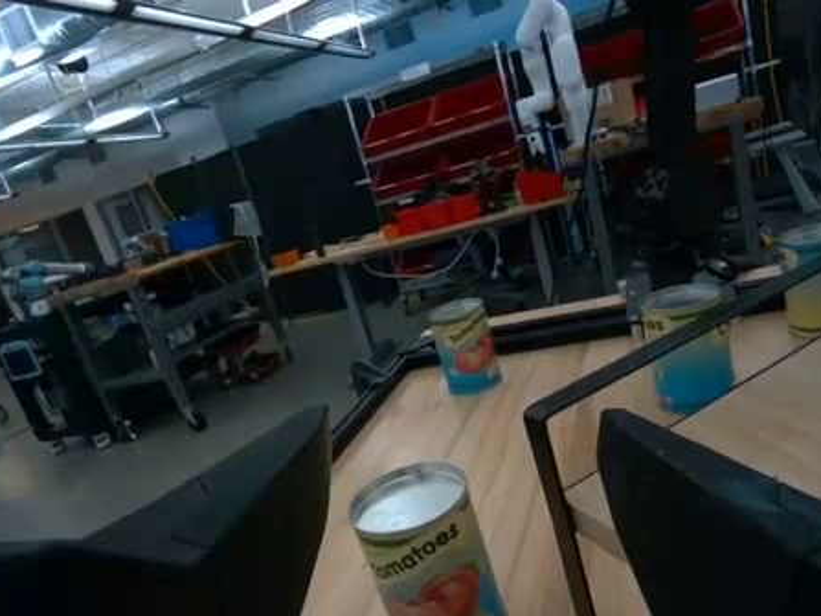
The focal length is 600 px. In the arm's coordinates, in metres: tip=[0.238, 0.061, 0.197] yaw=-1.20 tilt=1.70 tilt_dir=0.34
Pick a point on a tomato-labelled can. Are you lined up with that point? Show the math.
Tomato-labelled can: at (416, 559)
Going straight down, the gripper lands: below the picture
Offset right in the picture ≈ -0.051 m
Offset up in the picture ≈ 0.168 m
Picture right, in the arm's axes = (cos(yaw), sin(yaw)) = (cos(-1.20), sin(-1.20)) = (0.362, -0.932)
Picture up, in the arm's axes = (-sin(yaw), cos(yaw)) = (0.932, 0.362)
Move = offset right × picture right + offset up × picture up = -0.051 × (0.362, -0.932) + 0.168 × (0.932, 0.362) = (0.138, 0.108) m
New position = tip + move = (0.238, 0.061) + (0.138, 0.108) = (0.376, 0.169) m
Length of the move = √(0.138² + 0.108²) = 0.175 m
Lined up (within 0.02 m)? 0.175 ≥ 0.02, so no
